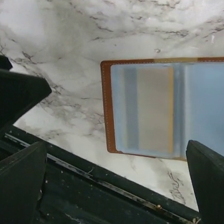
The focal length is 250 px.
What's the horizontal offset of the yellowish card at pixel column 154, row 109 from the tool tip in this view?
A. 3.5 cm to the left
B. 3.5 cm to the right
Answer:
B
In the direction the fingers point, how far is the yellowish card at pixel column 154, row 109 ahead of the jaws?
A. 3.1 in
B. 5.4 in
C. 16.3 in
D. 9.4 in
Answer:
A
